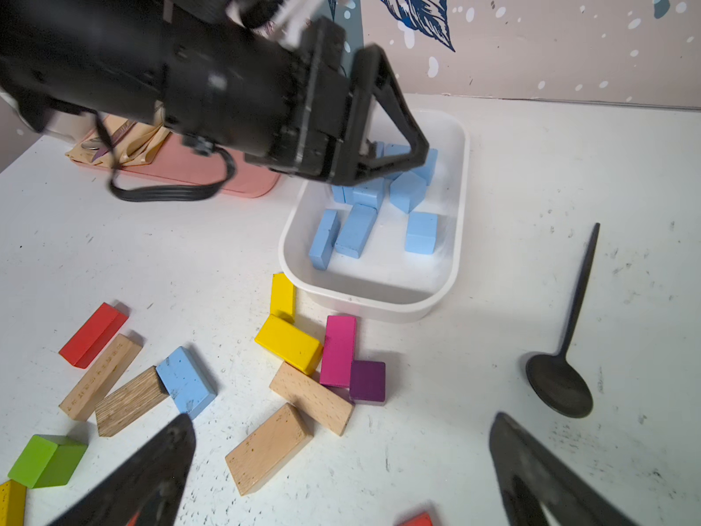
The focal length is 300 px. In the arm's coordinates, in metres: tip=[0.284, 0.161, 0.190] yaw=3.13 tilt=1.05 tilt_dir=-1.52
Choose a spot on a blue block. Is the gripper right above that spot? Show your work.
Blue block: at (188, 382)
Going straight down, the gripper lands at: (366, 453)
Gap right in the picture ≈ -0.165 m
Gap up in the picture ≈ 0.051 m
Picture right, in the arm's axes = (cos(yaw), sin(yaw)) = (cos(3.13), sin(3.13)) = (-1.000, 0.012)
Picture up, in the arm's axes = (-sin(yaw), cos(yaw)) = (-0.012, -1.000)
Move = gap right × picture right + gap up × picture up = -0.165 × (-1.000, 0.012) + 0.051 × (-0.012, -1.000) = (0.164, -0.053) m
Goal = tip + move = (0.284, 0.161) + (0.164, -0.053) = (0.448, 0.108) m
Length of the move = √(0.164² + (-0.053)²) = 0.172 m
Lined up (within 0.02 m)? 0.172 ≥ 0.02, so no
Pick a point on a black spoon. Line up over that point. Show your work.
Black spoon: at (558, 386)
Going straight down, the gripper lands at: (366, 453)
Gap right in the picture ≈ 0.157 m
Gap up in the picture ≈ 0.044 m
Picture right, in the arm's axes = (cos(yaw), sin(yaw)) = (cos(3.13), sin(3.13)) = (-1.000, 0.012)
Picture up, in the arm's axes = (-sin(yaw), cos(yaw)) = (-0.012, -1.000)
Move = gap right × picture right + gap up × picture up = 0.157 × (-1.000, 0.012) + 0.044 × (-0.012, -1.000) = (-0.158, -0.042) m
Goal = tip + move = (0.284, 0.161) + (-0.158, -0.042) = (0.126, 0.119) m
Length of the move = √((-0.158)² + (-0.042)²) = 0.163 m
Lined up to begin with (within 0.02 m)? 0.163 ≥ 0.02, so no
